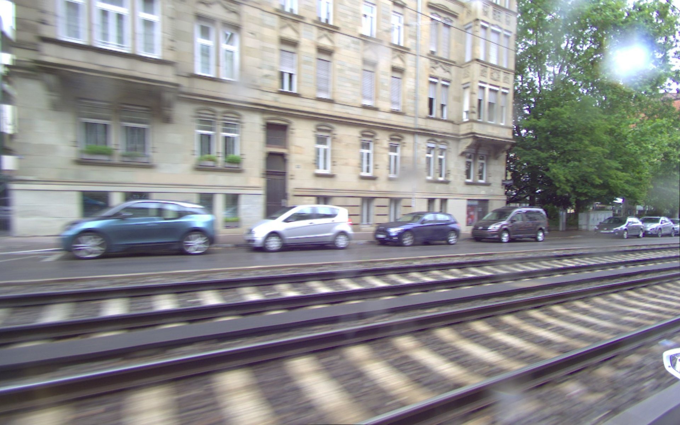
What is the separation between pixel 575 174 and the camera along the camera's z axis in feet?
78.2

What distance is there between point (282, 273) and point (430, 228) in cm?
959

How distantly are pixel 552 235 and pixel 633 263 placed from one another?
13288mm

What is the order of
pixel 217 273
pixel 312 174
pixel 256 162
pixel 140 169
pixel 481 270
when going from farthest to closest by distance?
pixel 312 174 → pixel 256 162 → pixel 140 169 → pixel 481 270 → pixel 217 273

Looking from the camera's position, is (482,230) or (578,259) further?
(482,230)

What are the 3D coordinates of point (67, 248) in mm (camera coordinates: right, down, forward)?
(-6933, 805, 8771)

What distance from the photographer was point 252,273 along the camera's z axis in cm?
695

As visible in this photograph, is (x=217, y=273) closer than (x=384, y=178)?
Yes

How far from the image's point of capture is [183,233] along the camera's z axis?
33.8 ft

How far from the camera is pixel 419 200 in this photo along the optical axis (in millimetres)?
20669

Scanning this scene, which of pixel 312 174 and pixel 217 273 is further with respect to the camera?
pixel 312 174

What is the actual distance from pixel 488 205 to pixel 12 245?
24.0m

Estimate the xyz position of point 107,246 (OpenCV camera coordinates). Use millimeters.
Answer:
(-6184, 788, 9189)

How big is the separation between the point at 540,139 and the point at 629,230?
8.49 meters

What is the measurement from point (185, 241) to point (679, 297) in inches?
458

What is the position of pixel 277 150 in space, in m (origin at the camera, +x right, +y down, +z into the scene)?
(-3.08, -2.93, 16.43)

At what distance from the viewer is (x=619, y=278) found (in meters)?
8.20

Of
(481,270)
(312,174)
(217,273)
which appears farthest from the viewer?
(312,174)

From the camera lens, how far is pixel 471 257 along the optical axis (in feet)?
33.0

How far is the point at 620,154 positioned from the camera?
23.3 m

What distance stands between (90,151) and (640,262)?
18.7 meters

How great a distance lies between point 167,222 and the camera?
9.89 m

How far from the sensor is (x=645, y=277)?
8070 mm
